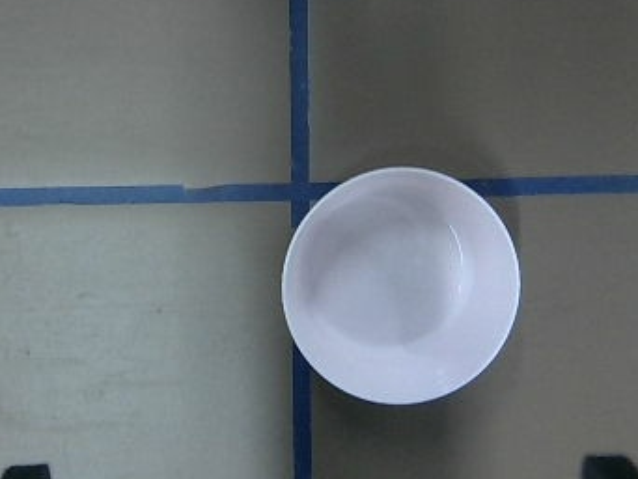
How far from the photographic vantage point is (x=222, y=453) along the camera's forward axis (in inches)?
19.39

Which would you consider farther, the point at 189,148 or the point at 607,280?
the point at 607,280

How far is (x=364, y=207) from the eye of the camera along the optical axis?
0.47m

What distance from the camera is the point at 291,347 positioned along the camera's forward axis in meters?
0.49

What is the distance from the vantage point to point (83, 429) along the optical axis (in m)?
0.48

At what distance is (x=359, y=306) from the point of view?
1.582ft

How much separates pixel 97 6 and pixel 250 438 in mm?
253

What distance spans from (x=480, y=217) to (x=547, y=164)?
2.48 inches

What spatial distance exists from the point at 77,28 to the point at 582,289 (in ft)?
1.02

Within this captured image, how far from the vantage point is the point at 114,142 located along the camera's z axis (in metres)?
0.46

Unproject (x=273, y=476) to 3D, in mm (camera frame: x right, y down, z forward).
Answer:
(-26, 133, 498)

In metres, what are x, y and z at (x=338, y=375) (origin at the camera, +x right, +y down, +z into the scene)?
(0.010, 0.070, 0.454)

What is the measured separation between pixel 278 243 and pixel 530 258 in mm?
139

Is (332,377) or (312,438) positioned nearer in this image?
(332,377)

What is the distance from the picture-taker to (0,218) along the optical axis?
45.9 centimetres

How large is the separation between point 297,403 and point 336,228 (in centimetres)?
10.2

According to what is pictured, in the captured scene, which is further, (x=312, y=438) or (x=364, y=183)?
(x=312, y=438)

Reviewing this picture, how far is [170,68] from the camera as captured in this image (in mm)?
454

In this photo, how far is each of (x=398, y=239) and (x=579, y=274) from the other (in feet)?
0.34

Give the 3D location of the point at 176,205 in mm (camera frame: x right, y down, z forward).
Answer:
(-78, -18, 467)

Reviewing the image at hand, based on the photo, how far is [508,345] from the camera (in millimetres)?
499
